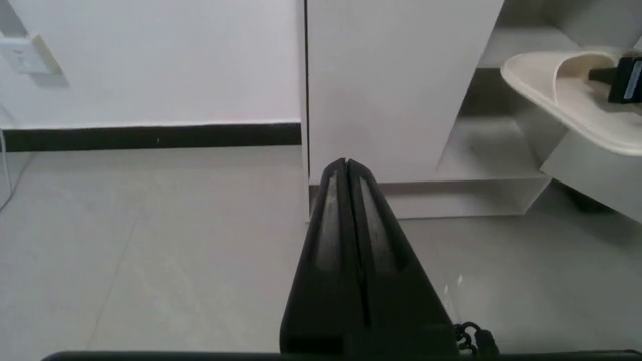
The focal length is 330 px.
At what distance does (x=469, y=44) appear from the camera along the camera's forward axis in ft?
1.543

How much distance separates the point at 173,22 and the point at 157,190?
40.2 centimetres

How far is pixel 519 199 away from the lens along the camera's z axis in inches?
31.65

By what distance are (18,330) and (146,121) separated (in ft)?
1.736

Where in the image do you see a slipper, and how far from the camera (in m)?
(572, 95), 0.399 m

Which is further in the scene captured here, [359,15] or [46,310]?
[46,310]

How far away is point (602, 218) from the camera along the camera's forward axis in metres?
0.814

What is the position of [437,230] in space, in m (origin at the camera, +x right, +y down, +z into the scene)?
(0.292, 0.112, 0.790)

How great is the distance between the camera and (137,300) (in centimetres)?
66.7

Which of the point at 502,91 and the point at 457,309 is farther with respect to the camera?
the point at 502,91

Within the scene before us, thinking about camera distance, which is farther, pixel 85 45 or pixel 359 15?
pixel 85 45

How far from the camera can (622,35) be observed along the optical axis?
51.3cm

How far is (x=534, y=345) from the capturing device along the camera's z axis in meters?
0.595

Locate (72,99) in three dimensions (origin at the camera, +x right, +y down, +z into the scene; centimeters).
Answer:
(-61.9, -21.3, 81.6)

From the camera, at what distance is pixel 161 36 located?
0.720 m

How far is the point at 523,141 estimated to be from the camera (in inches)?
29.54

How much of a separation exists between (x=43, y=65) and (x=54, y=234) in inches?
15.20

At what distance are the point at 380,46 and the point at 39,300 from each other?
0.820 m
